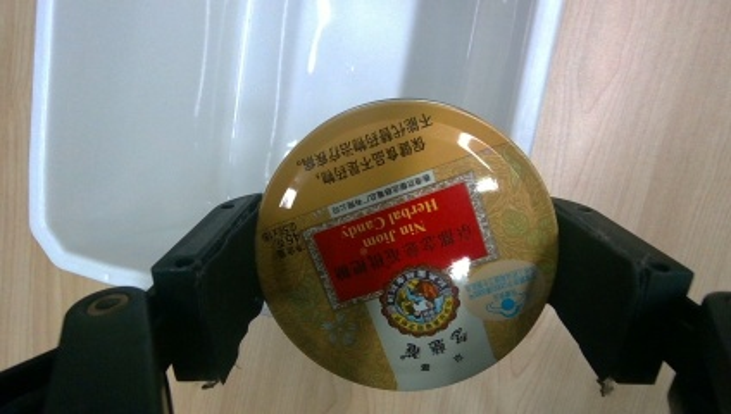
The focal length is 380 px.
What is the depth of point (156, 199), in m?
0.204
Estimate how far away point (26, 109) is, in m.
0.288
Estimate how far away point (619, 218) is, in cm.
23.2
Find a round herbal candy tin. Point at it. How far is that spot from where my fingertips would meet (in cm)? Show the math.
Where the fingertips would meet: at (398, 213), depth ≈ 11.2 cm
Round herbal candy tin: at (407, 250), depth ≈ 8.1 cm
Forward = object depth - fingertip depth = 8.1 - 11.2 = -3.1 cm
Right of the fingertips ≈ -0.1 cm
Down from the fingertips ≈ 0.8 cm
Total distance = √(forward² + right² + down²) = √((-3.1)² + (-0.1)² + 0.8²) = 3.2 cm
